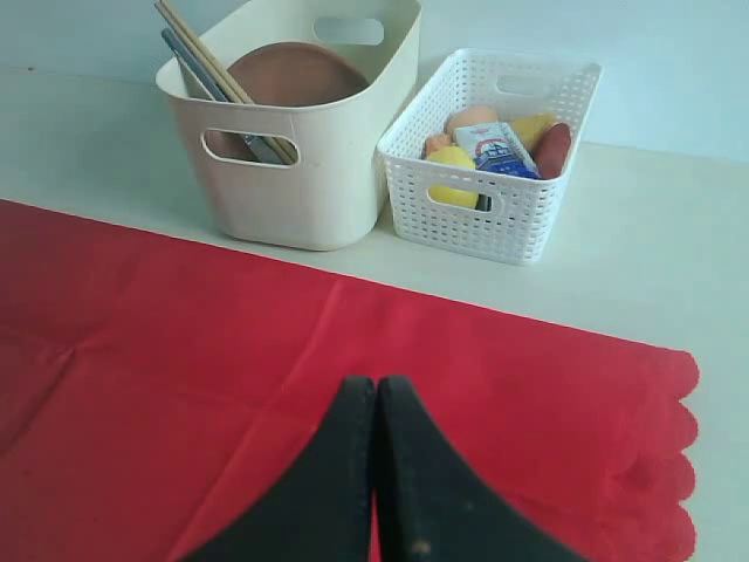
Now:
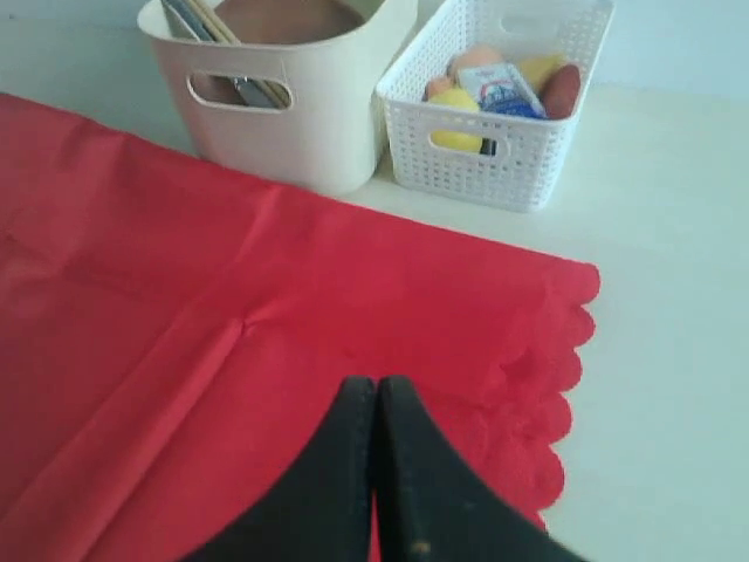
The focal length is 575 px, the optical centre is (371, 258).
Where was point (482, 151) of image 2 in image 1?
[478, 207]
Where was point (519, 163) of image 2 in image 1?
[512, 218]
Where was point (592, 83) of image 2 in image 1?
[582, 142]
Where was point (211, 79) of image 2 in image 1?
[224, 135]
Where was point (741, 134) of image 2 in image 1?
[724, 191]
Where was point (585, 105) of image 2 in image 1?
[575, 162]
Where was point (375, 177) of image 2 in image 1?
[376, 229]
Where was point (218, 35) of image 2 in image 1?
[231, 94]
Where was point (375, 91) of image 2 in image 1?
[376, 148]
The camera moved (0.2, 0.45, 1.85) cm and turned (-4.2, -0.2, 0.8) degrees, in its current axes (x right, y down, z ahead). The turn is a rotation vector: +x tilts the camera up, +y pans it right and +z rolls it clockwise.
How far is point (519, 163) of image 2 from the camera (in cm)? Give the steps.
In image 1: (512, 218)
Lens distortion: small
Corrected for the turn = (512, 218) rotated by (4.2, 0.2, -0.8) degrees = (514, 173)
Parallax in y = 173 − 163 = 10 px
Pixels from centre = 173 − 258 = -85 px
Depth = (focal length × move down − pixels from centre × move ahead) / parallax = (575 × 0.45 − (-85) × 1.85) / 10 = (258.75 − (-157.25)) / 10 = 416 / 10 = 41.6 cm
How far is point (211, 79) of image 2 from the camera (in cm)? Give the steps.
In image 1: (224, 135)
Lens distortion: small
Corrected for the turn = (224, 135) rotated by (4.2, 0.2, -0.8) degrees = (221, 92)
Parallax in y = 92 − 79 = 13 px
Pixels from centre = 92 − 258 = -166 px
Depth = (focal length × move down − pixels from centre × move ahead) / parallax = (575 × 0.45 − (-166) × 1.85) / 13 = (258.75 − (-307.1)) / 13 = 565.85 / 13 = 43.5 cm
